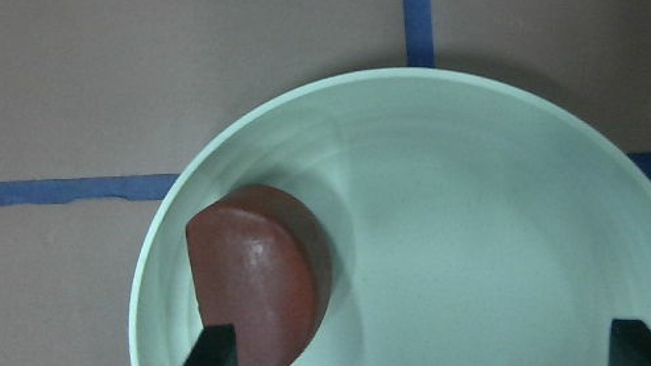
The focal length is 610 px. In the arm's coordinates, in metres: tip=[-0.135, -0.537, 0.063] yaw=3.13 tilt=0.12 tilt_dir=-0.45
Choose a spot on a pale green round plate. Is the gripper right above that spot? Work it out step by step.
Pale green round plate: at (494, 231)
Spot straight below the gripper: (425, 264)
Gap right in the picture ≈ 0.025 m
Gap up in the picture ≈ 0.012 m
Picture right, in the arm's axes = (cos(yaw), sin(yaw)) = (cos(3.13), sin(3.13)) = (-1.000, 0.012)
Picture up, in the arm's axes = (-sin(yaw), cos(yaw)) = (-0.012, -1.000)
Move = gap right * picture right + gap up * picture up = 0.025 * (-1.000, 0.012) + 0.012 * (-0.012, -1.000) = (-0.025, -0.012) m
New position = tip + move = (-0.135, -0.537) + (-0.025, -0.012) = (-0.160, -0.549) m
Length of the move = sqrt((-0.025)^2 + (-0.012)^2) = 0.028 m
Lined up (within 0.02 m)? 0.028 >= 0.02, so no
